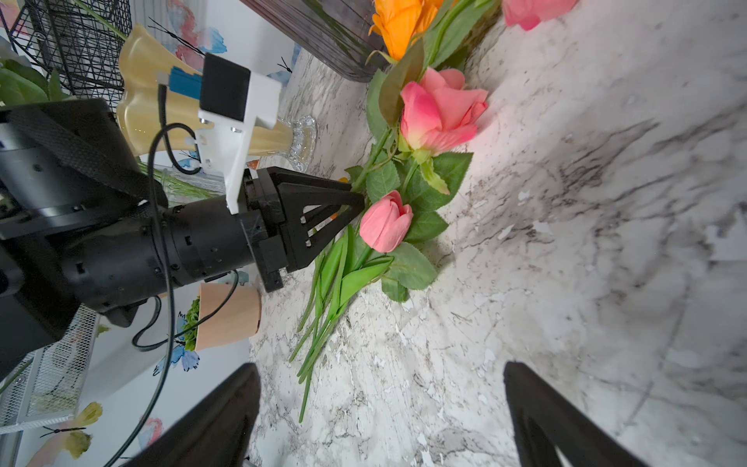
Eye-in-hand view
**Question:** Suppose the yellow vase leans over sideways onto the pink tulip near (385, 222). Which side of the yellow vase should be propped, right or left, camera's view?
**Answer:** right

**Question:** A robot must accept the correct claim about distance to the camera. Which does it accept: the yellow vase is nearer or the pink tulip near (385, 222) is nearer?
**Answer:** the pink tulip is nearer

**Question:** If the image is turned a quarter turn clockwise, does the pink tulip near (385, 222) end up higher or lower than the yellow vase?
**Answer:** lower

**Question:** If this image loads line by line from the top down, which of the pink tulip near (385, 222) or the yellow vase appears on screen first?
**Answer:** the yellow vase

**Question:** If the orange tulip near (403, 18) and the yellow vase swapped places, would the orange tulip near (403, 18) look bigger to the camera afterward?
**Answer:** no

